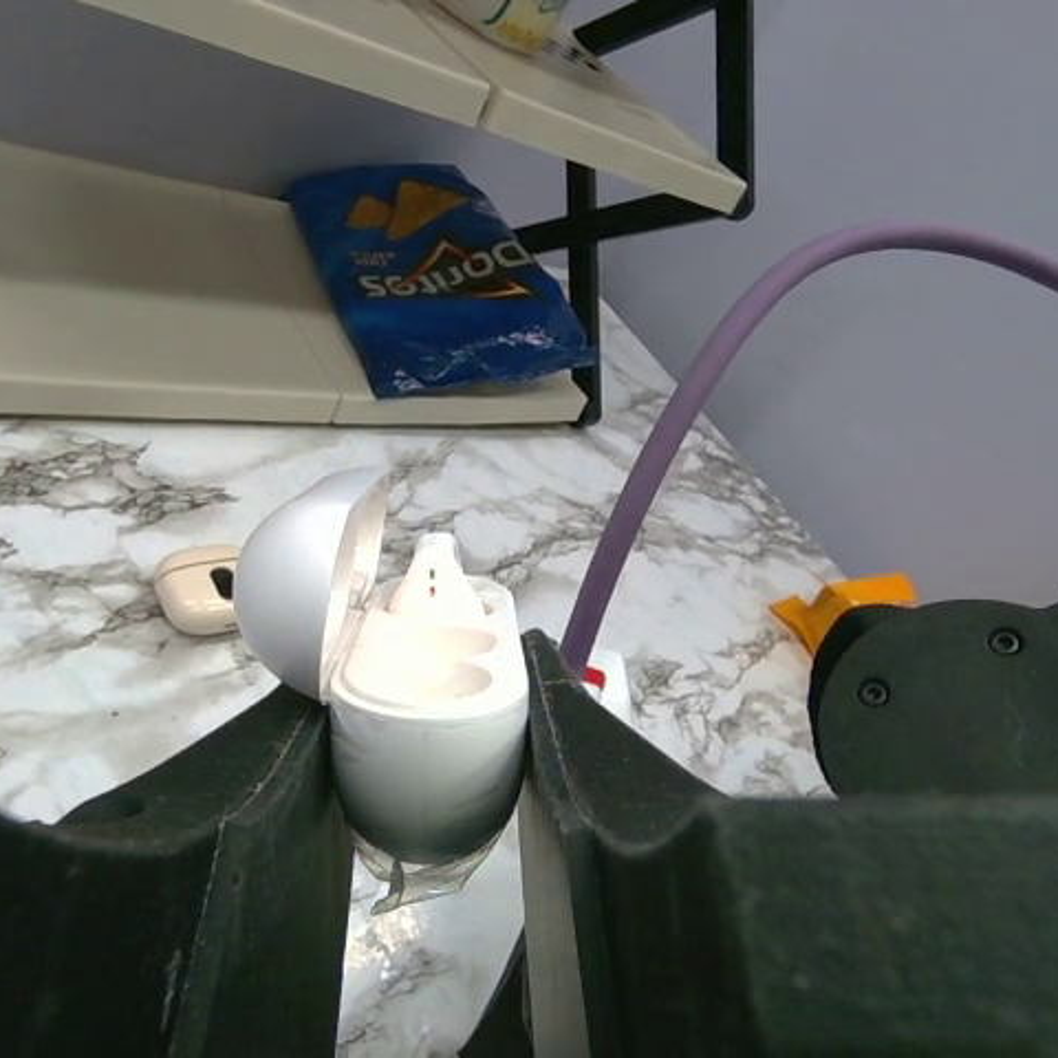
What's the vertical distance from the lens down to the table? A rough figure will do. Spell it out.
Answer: thirty-four centimetres
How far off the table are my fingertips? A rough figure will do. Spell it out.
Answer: twenty-three centimetres
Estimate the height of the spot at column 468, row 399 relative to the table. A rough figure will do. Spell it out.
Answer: three centimetres
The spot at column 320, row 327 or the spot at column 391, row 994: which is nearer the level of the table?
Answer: the spot at column 391, row 994
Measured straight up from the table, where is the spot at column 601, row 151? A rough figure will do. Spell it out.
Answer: twenty-two centimetres
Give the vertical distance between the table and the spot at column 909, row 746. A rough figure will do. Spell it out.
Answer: twenty-five centimetres
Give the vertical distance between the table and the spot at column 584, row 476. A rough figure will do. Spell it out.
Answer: zero centimetres
